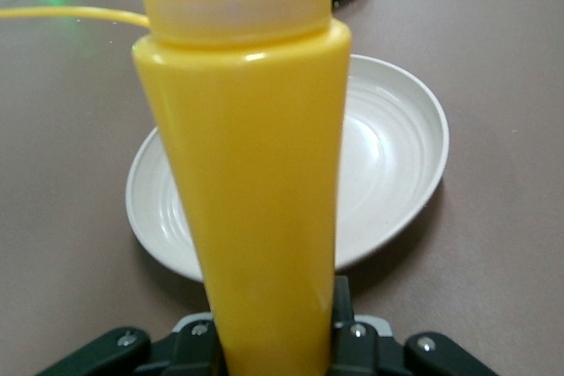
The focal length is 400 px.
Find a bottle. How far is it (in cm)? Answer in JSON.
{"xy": [246, 174], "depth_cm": 8.4}
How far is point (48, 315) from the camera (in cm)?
21.5
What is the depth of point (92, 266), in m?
0.235
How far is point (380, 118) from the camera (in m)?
0.273
